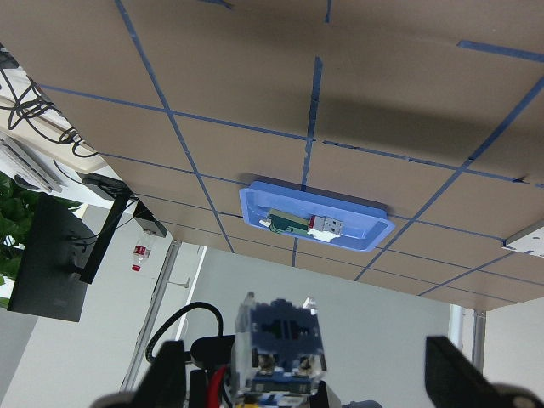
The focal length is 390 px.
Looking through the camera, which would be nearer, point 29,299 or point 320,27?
point 320,27

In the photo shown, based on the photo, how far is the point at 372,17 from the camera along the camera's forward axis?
15.39 inches

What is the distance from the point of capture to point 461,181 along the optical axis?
642mm

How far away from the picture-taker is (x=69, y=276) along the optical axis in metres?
1.244

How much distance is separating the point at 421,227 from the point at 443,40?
1.754 ft

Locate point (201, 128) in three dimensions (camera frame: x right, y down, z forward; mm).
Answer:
(-130, -126, 681)

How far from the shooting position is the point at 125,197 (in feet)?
4.357

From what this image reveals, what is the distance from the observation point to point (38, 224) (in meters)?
1.056

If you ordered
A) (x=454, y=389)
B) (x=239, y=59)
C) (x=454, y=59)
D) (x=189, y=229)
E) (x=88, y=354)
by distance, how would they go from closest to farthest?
(x=454, y=389)
(x=454, y=59)
(x=239, y=59)
(x=189, y=229)
(x=88, y=354)

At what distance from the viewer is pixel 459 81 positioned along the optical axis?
44.1 centimetres

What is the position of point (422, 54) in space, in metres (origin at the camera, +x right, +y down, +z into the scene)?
(0.156, -0.157, 0.420)

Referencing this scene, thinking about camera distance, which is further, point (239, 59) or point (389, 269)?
point (389, 269)

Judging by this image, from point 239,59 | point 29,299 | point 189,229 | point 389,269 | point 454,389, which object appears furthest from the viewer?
point 189,229

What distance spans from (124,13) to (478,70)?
1.338ft

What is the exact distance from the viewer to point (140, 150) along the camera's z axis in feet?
2.707

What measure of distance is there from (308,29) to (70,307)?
1224 mm

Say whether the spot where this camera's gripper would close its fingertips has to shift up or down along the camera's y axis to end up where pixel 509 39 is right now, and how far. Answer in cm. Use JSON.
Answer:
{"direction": "up", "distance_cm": 21.6}

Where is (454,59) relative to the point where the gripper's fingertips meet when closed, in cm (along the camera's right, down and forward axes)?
(17.7, -21.0, 25.5)

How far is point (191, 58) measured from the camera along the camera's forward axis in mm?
513

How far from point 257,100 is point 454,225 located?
1.648 feet

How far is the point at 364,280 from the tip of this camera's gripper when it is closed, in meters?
1.349

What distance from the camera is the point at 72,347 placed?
2470 mm

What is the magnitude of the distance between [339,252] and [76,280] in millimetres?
865

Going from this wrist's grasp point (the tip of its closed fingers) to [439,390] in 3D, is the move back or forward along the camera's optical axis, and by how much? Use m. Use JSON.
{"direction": "back", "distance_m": 0.026}

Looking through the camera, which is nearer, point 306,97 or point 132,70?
point 306,97

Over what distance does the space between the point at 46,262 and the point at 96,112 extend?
61.1cm

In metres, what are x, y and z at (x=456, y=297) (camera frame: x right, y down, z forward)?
(0.620, 0.330, 1.353)
